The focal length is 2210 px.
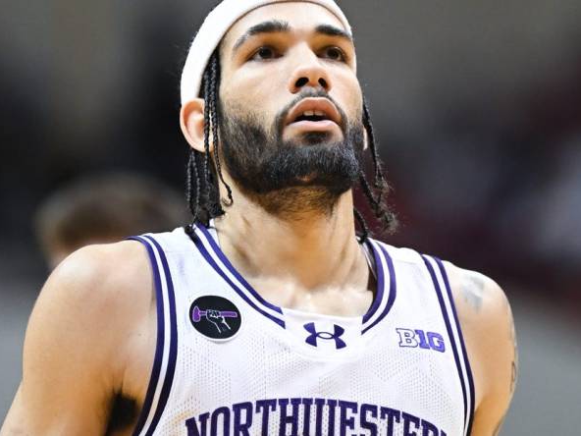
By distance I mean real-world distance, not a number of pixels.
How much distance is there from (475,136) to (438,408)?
11384 millimetres

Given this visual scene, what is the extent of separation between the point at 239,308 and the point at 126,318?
36cm

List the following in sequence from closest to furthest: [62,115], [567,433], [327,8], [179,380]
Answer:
1. [179,380]
2. [327,8]
3. [567,433]
4. [62,115]

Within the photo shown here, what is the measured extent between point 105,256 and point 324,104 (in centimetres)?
79

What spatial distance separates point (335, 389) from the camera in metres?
5.71

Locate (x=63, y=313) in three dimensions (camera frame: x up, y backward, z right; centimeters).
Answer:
(-25, -566, -58)

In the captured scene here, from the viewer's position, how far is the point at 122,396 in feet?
18.4

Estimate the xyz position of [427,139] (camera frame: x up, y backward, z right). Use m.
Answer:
(0.62, -17.47, 1.08)

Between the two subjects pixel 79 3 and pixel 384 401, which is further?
pixel 79 3

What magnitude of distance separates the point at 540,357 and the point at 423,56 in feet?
17.6

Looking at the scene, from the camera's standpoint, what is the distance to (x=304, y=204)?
20.8 feet

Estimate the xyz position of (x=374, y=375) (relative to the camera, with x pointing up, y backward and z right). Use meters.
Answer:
(-0.42, -5.84, 0.22)

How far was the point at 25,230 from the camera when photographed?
15803 millimetres

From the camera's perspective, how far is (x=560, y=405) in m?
13.5

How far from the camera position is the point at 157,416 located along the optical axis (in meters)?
5.49

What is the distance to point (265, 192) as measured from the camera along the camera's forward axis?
6.34 metres

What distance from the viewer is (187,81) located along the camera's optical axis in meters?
7.07

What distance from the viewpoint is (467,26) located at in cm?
1878

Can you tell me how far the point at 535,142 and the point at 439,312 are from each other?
10704mm

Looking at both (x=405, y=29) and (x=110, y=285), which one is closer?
(x=110, y=285)

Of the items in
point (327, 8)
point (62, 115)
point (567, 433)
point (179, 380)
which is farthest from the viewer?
point (62, 115)

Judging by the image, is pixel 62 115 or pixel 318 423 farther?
pixel 62 115

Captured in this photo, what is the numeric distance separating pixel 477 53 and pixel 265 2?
464 inches
